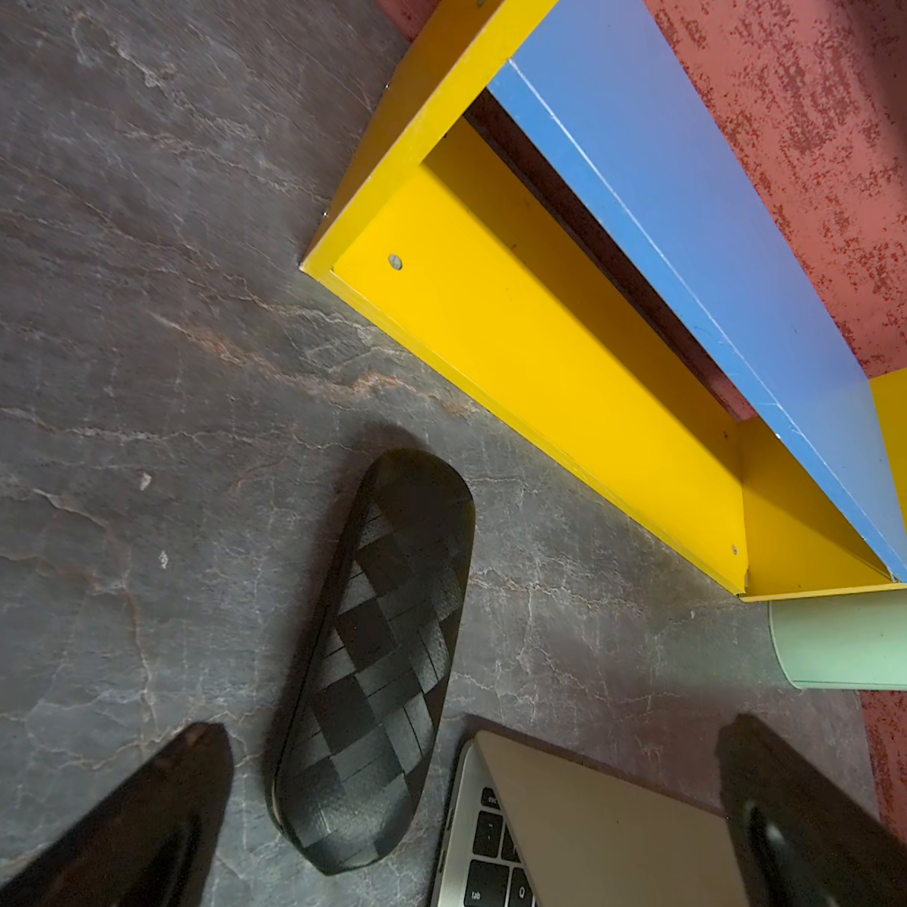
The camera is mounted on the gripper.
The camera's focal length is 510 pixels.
A gripper closing on the black oval case needs an opening of about 2.3 inches.
The camera sees the black oval case at a depth of 8.0 inches.
